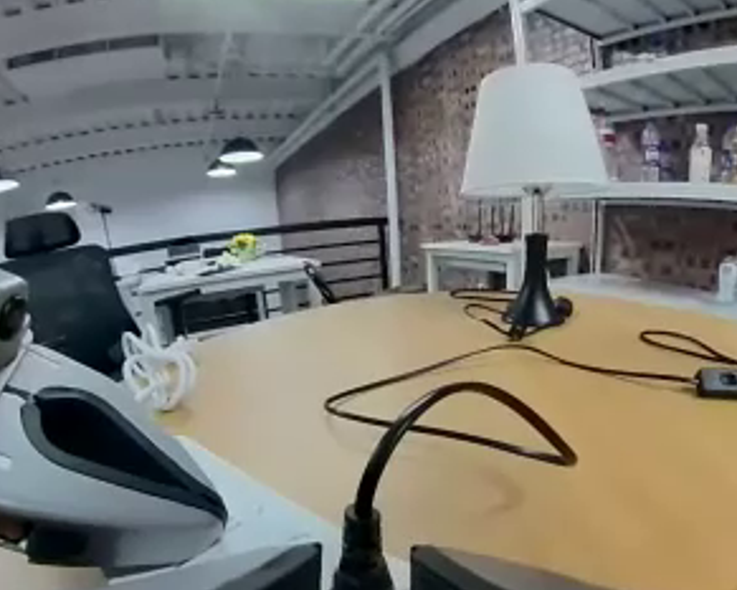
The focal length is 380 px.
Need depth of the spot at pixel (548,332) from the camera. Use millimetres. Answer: 479 millimetres.
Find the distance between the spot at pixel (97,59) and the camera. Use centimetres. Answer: 241.6 centimetres.
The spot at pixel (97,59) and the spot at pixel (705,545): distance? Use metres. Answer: 3.760 metres.
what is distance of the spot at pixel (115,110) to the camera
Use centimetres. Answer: 336.2 centimetres.
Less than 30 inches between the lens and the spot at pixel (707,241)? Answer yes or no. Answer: No.
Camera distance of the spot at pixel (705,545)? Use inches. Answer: 4.8 inches.
